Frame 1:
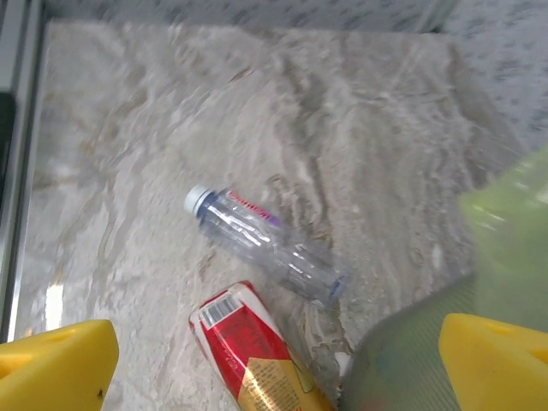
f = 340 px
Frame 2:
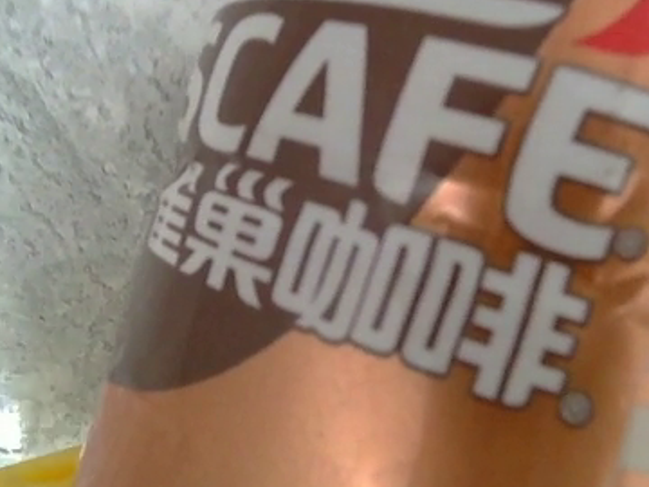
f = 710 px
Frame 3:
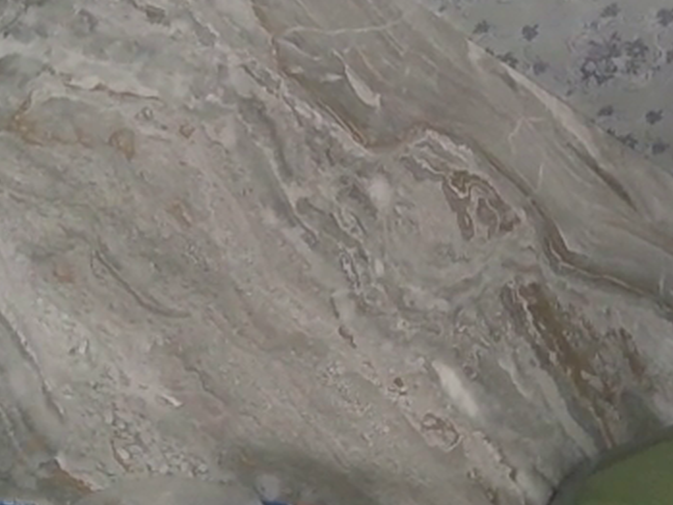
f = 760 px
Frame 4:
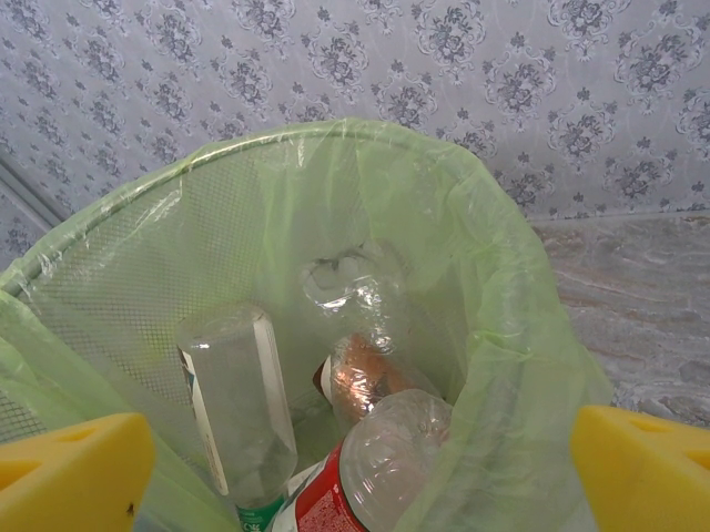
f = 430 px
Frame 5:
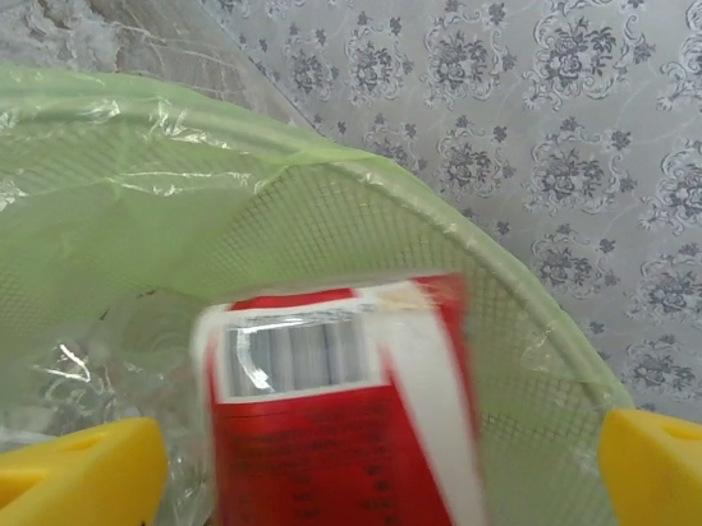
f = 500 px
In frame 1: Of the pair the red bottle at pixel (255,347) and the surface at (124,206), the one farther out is the surface at (124,206).
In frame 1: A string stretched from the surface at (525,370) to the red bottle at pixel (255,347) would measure twenty-two centimetres.
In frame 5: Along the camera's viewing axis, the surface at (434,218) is fourteen centimetres out.
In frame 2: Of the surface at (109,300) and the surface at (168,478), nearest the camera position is the surface at (168,478).
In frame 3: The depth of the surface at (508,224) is forty-five centimetres.
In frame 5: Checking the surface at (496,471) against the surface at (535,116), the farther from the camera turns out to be the surface at (535,116).
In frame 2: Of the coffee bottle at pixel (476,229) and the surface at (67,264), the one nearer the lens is the coffee bottle at pixel (476,229).
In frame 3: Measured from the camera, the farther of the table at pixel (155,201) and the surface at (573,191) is the surface at (573,191).
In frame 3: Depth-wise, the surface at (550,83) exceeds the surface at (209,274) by twenty-two centimetres.
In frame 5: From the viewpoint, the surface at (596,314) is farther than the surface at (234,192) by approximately twenty-seven centimetres.
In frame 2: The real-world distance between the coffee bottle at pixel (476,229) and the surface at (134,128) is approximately six centimetres.
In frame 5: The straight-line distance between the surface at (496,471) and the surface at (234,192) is eleven centimetres.
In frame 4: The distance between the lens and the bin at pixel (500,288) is thirteen centimetres.
